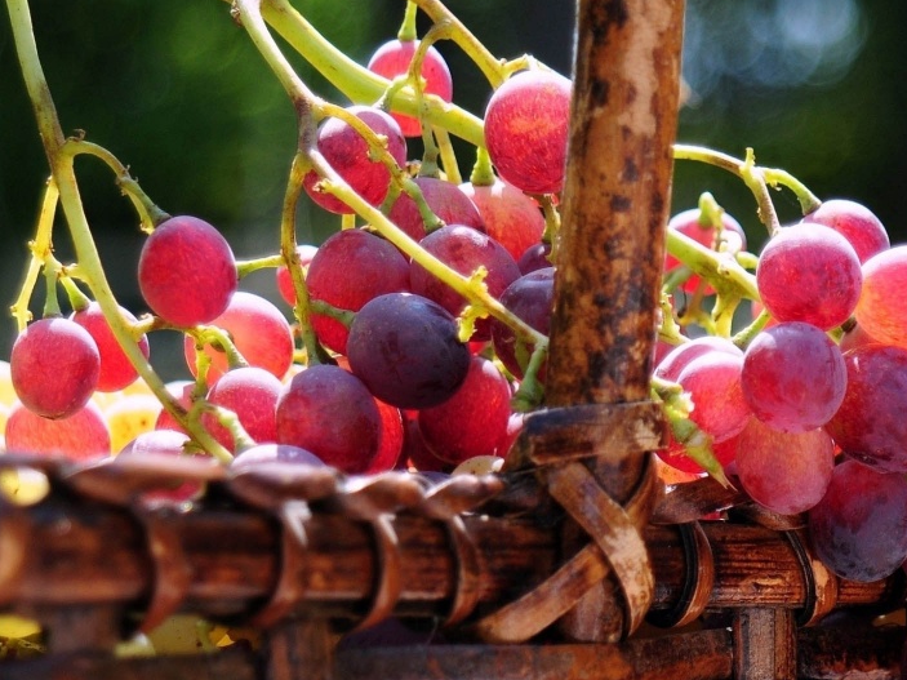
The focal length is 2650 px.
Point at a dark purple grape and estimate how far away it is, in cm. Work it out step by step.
Position in the image: (865, 523)
Endpoints: (854, 578), (874, 470)
Span in the image = √((874 − 854)² + (578 − 470)²) = 110 px
Actual span ≈ 1.8 cm
Depth = focal length × actual span / span in the image = 2650 × 1.8 / 110 = 43.4 cm
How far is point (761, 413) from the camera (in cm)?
41.6
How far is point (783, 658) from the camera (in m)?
0.42
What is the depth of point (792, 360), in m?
0.41
